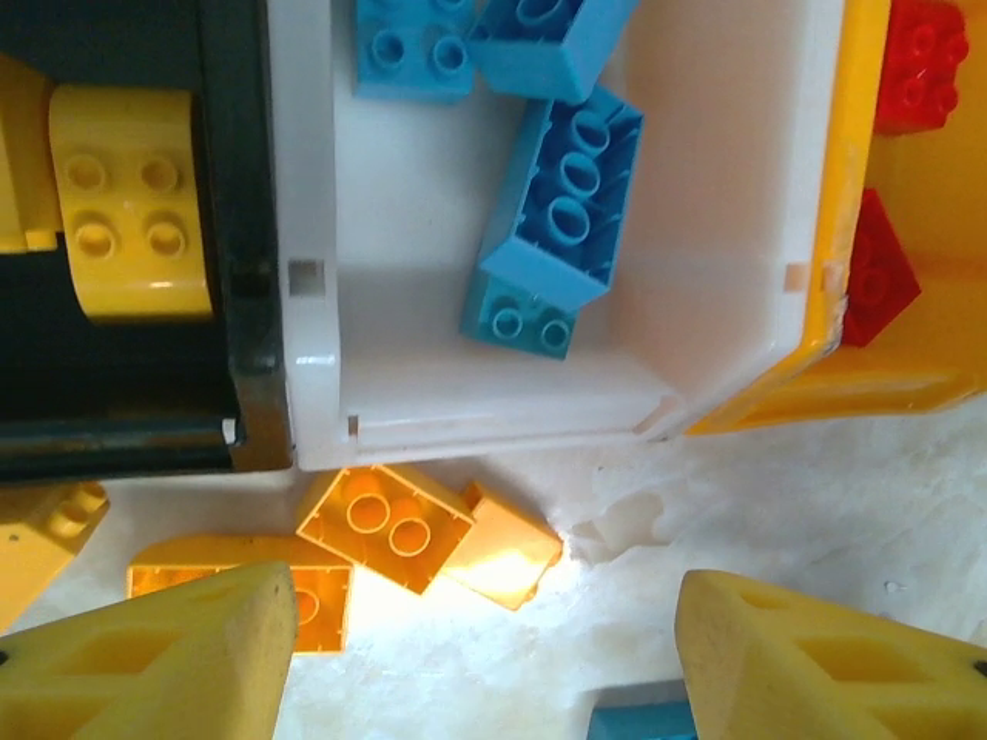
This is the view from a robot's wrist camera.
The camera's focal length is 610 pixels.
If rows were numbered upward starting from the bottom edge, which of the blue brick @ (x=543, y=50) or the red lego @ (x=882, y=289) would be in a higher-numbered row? the blue brick
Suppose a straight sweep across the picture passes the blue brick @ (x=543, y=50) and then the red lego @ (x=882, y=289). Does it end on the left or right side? right
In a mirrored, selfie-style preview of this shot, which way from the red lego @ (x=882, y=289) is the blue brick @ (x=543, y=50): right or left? right
